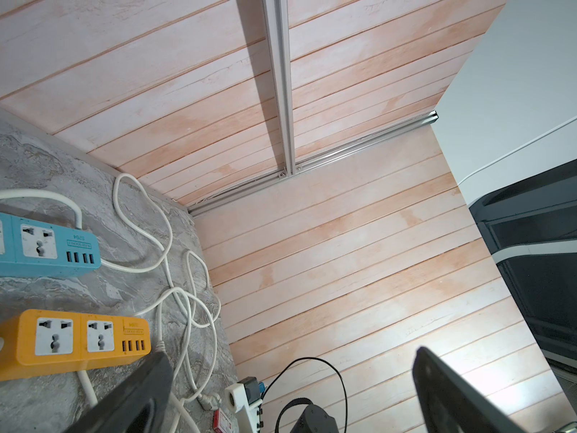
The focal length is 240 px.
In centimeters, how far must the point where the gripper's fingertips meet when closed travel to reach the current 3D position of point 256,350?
79.6

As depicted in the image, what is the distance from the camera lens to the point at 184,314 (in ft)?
1.79

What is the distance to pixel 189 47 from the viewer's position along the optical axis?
1.224ft

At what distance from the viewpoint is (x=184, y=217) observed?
0.76 m

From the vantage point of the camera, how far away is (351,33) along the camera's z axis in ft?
1.54

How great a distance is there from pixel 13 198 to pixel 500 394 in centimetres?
122.1

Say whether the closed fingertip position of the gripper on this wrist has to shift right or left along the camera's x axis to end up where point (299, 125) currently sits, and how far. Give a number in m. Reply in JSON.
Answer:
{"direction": "right", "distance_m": 0.029}

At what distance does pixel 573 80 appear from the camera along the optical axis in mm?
1219

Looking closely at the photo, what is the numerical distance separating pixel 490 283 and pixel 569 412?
1.362 feet

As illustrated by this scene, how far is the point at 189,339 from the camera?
1.759 feet

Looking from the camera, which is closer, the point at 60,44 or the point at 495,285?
the point at 60,44

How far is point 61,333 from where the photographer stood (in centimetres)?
24.3

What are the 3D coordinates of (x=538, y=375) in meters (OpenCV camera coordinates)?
(0.803, 0.476, 0.749)

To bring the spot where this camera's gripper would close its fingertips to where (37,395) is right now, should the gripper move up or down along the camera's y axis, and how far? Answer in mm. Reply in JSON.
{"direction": "down", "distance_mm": 112}

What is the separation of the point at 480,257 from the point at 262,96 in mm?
864

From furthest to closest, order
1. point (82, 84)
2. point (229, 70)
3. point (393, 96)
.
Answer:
point (393, 96) > point (229, 70) > point (82, 84)

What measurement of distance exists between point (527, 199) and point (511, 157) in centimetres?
72.0

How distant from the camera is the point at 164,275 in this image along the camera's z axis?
0.53 m

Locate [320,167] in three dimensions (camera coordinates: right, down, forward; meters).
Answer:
(0.116, -0.165, 0.886)

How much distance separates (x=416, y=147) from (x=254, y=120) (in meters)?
0.63

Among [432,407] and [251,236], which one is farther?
[251,236]

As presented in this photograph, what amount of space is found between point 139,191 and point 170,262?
164 mm

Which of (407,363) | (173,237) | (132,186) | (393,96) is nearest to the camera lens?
(132,186)

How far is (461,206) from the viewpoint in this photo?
85.4cm

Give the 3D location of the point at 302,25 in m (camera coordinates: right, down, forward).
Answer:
(0.023, -0.299, 0.411)

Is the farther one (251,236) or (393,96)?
(251,236)

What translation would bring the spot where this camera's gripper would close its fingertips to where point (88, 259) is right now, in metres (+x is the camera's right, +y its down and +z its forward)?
(-0.257, -0.001, 0.219)
